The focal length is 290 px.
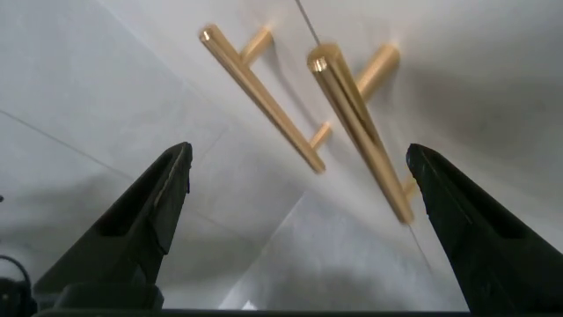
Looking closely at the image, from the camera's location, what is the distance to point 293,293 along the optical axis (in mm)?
814

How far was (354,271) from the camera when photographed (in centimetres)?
74.1

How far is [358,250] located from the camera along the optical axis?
0.756m

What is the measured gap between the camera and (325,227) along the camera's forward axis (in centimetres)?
84.1

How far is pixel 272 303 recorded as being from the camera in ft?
2.774

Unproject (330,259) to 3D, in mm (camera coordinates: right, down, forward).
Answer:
(136, 276, 792)

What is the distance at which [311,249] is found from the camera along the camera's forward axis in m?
0.836

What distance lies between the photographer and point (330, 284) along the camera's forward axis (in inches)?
30.03

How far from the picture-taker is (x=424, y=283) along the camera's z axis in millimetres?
640

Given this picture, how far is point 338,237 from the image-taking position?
31.71 inches
